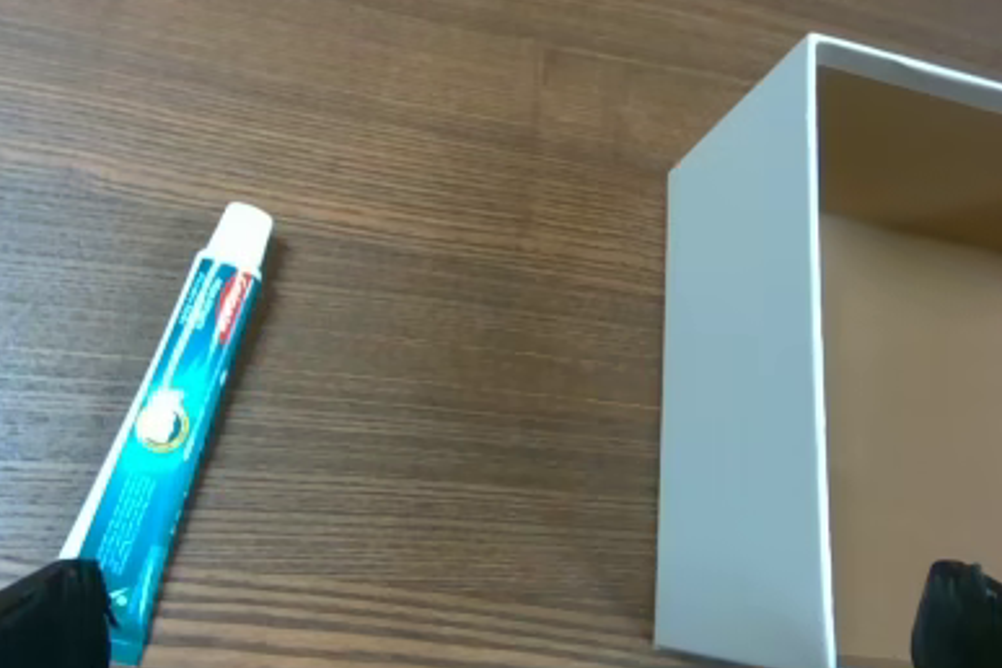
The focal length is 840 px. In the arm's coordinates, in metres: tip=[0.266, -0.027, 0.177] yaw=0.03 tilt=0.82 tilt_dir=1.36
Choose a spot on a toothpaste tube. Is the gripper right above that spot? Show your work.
Toothpaste tube: at (120, 534)
Where the gripper would land: (359, 593)
Gap right in the image: about -0.073 m
Gap up in the image: about 0.015 m
Image right, in the arm's axes = (cos(yaw), sin(yaw)) = (cos(0.03), sin(0.03)) = (1.000, 0.030)
Image up, in the arm's axes = (-sin(yaw), cos(yaw)) = (-0.030, 1.000)
Move = gap right * image right + gap up * image up = -0.073 * (1.000, 0.030) + 0.015 * (-0.030, 1.000) = (-0.073, 0.013) m
New position = tip + move = (0.266, -0.027) + (-0.073, 0.013) = (0.193, -0.014) m
Length of the move = sqrt((-0.073)^2 + 0.013^2) = 0.074 m
Lined up (within 0.02 m)? 0.074 >= 0.02, so no
